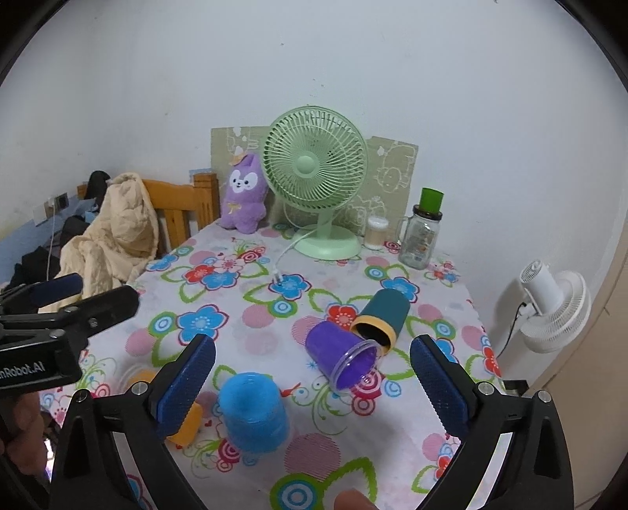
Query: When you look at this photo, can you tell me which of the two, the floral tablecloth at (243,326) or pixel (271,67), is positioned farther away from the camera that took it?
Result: pixel (271,67)
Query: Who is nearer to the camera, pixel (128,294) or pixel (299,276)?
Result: pixel (128,294)
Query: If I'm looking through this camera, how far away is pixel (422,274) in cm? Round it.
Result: 53 cm
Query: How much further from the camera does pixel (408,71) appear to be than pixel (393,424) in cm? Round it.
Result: 20 cm
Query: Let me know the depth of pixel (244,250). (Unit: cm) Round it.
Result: 55 cm
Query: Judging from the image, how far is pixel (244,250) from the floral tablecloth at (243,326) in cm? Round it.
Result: 24 cm
